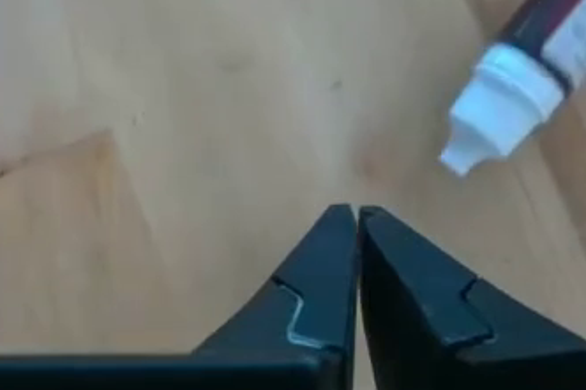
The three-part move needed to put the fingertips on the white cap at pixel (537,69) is 1.2 inches to the right, 1.2 inches up and 0.3 inches forward.
